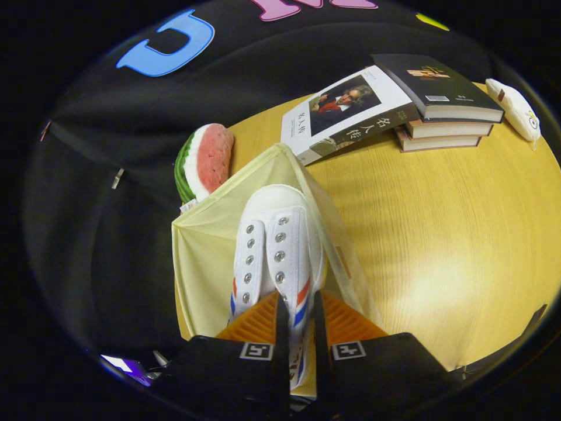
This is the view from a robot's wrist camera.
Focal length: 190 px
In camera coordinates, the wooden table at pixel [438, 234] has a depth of 213 mm.
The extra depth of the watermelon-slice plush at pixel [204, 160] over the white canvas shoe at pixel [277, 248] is 275 mm.
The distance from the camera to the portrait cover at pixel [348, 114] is 259 mm.
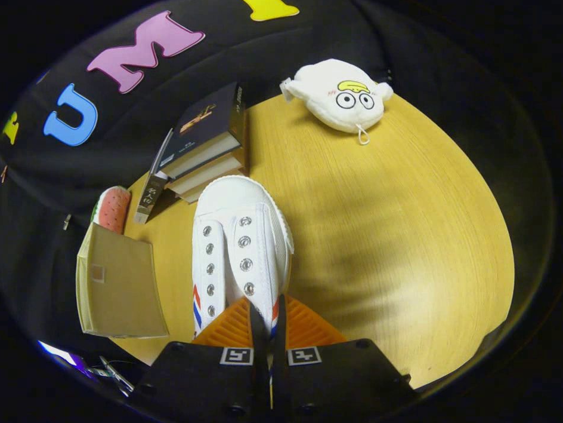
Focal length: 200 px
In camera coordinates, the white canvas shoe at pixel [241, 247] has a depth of 135 mm.
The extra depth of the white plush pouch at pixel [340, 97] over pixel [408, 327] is 100 mm.
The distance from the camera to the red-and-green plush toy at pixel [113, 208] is 528 mm.
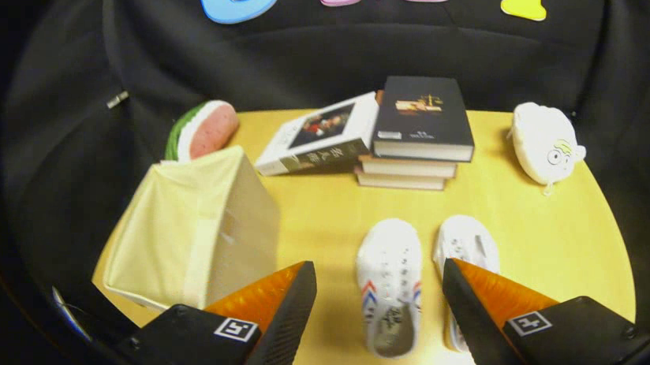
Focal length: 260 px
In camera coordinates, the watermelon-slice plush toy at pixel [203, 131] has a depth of 606 mm.
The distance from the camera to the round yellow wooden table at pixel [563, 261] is 265 mm.
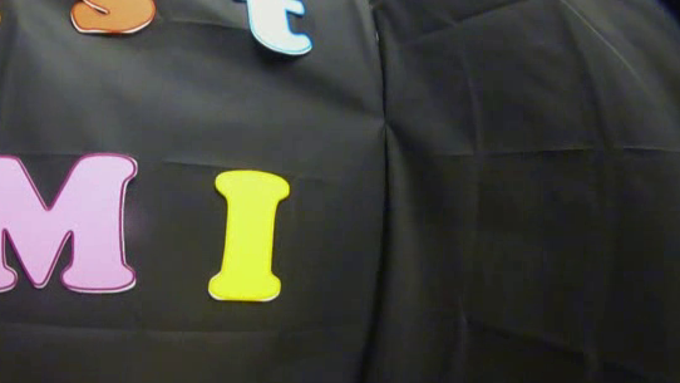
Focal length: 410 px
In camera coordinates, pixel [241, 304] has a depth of 877 mm.
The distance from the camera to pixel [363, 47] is 1198 mm.
